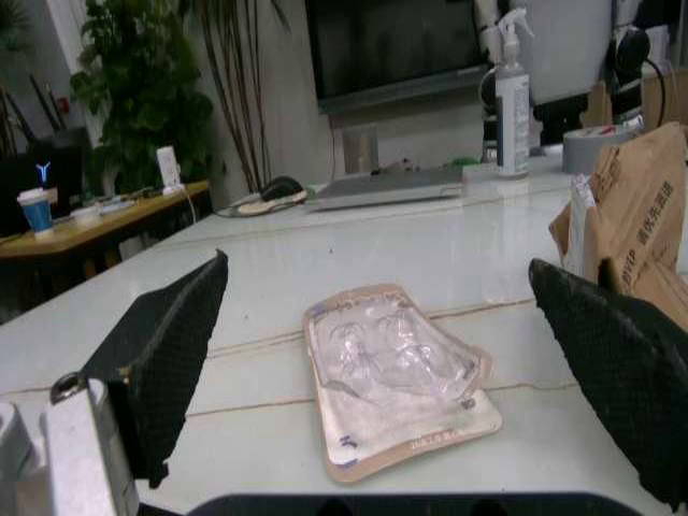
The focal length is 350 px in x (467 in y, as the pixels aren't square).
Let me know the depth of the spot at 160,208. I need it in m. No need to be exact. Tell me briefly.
1.5 metres, roughly.
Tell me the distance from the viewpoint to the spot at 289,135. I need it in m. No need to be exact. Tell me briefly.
Looks like 2.6 metres.
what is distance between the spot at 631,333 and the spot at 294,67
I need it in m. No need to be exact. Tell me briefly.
roughly 2.7 metres
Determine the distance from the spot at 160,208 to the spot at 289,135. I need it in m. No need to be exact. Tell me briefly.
About 1.3 metres apart.
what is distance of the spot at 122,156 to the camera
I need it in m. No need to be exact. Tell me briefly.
The depth is 2.4 metres.
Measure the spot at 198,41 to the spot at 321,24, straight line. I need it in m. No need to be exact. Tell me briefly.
My estimate is 0.9 metres.
